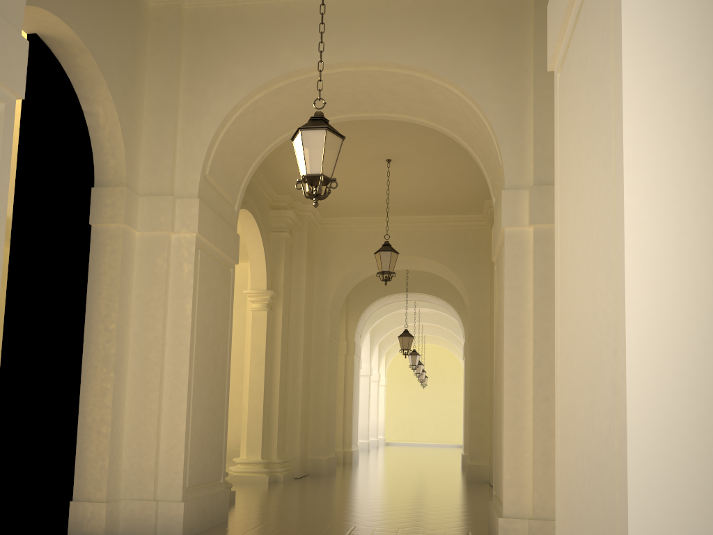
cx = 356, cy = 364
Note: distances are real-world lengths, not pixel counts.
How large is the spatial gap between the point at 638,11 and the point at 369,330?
2330 centimetres

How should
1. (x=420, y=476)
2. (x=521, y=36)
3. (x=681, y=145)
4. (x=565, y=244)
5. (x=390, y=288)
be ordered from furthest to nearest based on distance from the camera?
(x=390, y=288)
(x=420, y=476)
(x=521, y=36)
(x=565, y=244)
(x=681, y=145)

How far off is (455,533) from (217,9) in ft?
23.6

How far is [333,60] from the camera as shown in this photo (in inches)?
285

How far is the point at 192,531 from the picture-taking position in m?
7.19

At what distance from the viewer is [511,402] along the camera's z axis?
6.58 metres

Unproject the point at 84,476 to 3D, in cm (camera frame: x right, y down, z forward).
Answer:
(-302, 123, 677)

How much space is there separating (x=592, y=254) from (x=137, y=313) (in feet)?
19.0

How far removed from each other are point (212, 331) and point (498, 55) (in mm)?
4742

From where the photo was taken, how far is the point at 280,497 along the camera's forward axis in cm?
1085

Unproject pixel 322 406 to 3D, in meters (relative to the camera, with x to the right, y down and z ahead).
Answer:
(-0.86, 1.06, 15.50)

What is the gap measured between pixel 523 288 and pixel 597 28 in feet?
13.6

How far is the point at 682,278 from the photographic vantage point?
2.15m

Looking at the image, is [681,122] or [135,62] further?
[135,62]

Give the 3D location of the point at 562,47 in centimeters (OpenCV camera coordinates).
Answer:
(116, -179, 344)

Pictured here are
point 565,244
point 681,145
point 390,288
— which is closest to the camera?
point 681,145

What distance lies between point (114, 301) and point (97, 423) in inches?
54.4

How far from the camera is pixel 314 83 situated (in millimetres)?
7642

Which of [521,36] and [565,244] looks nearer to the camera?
[565,244]

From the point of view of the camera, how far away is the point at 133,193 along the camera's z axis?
7129 mm

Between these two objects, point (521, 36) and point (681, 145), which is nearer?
point (681, 145)

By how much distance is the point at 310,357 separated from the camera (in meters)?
15.5

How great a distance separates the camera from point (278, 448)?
546 inches
